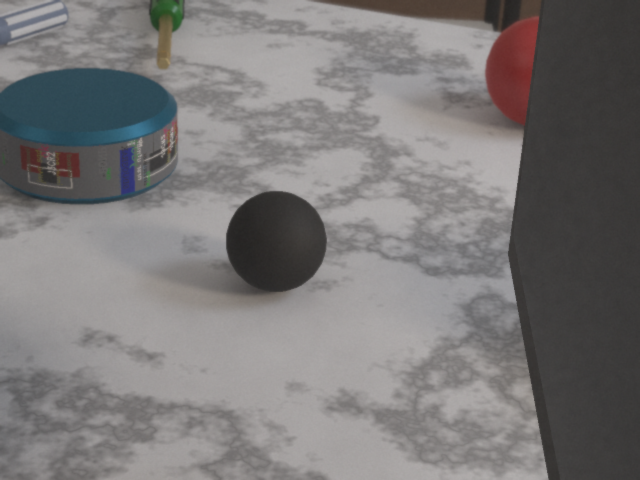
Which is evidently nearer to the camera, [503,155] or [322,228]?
[322,228]

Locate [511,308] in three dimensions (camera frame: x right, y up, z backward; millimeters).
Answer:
(76, -27, -503)

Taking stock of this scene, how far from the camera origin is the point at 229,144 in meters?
0.629

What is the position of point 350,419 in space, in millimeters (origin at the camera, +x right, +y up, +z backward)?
(10, -61, -434)

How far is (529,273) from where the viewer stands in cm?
32.9

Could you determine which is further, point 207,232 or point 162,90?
point 162,90

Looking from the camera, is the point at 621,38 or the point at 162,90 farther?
the point at 162,90

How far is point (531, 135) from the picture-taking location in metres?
0.340

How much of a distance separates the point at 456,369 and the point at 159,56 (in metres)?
0.306

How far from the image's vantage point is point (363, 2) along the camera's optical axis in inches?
121.29

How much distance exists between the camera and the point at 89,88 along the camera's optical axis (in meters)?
0.592

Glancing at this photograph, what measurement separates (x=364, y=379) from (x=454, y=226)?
12.8cm

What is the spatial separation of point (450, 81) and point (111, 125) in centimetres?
23.4

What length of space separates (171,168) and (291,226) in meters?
0.121

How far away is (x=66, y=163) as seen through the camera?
55.1cm

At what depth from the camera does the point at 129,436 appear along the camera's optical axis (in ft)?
1.380

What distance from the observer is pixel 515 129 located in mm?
661

